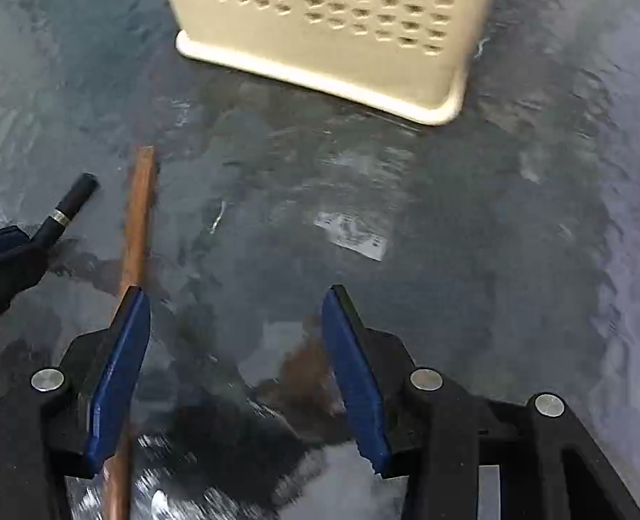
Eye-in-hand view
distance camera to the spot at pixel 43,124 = 17 cm
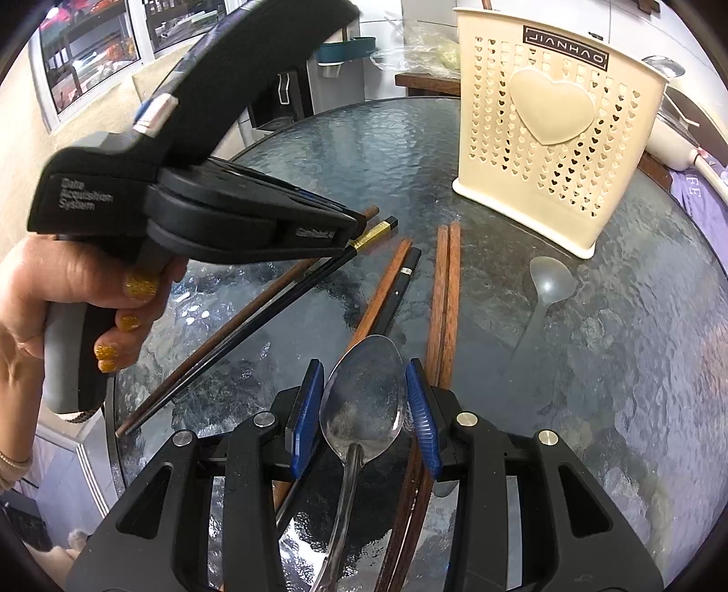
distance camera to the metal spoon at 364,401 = 10 cm
